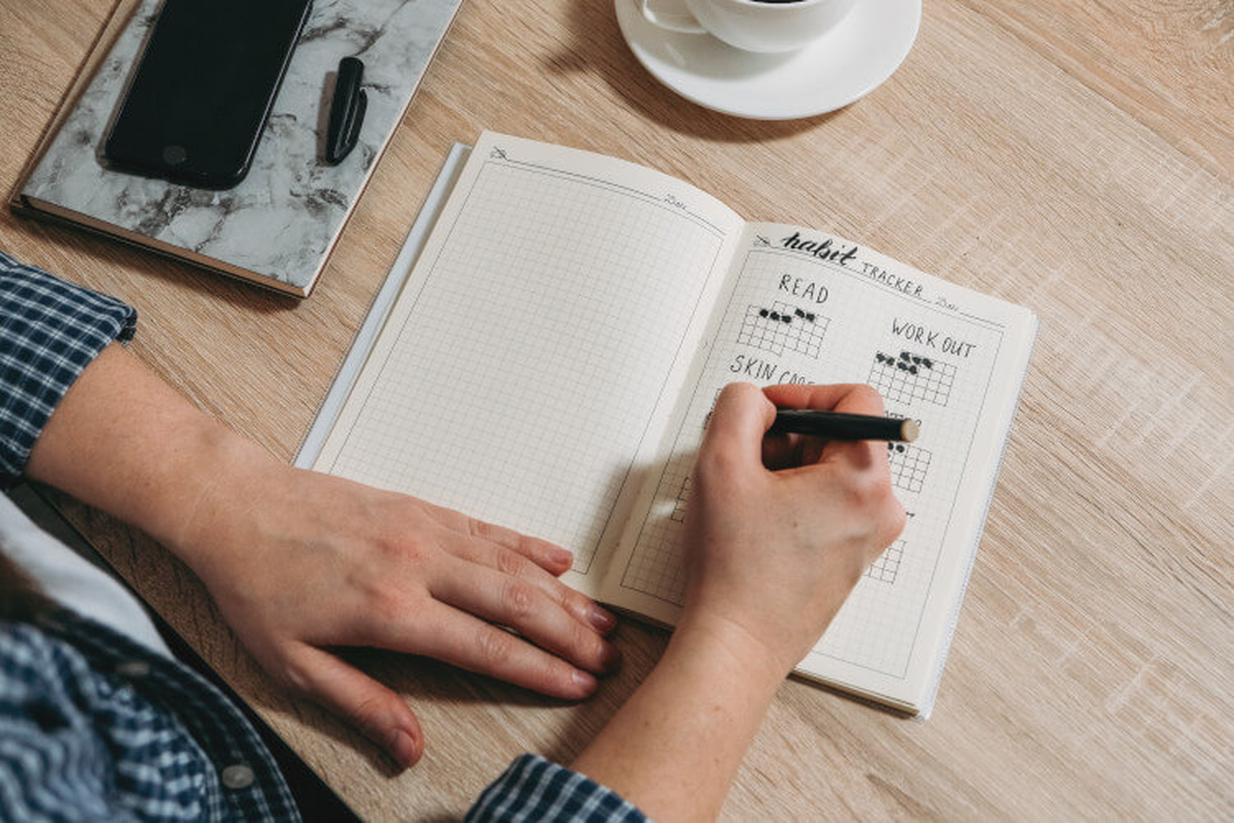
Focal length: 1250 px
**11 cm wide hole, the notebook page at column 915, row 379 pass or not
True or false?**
false

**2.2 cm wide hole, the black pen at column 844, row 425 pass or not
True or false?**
true

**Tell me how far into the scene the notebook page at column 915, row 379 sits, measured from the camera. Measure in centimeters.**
approximately 62.9 cm

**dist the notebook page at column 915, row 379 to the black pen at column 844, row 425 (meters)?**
approximately 0.084 m

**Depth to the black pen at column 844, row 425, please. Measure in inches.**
approximately 22.2 in

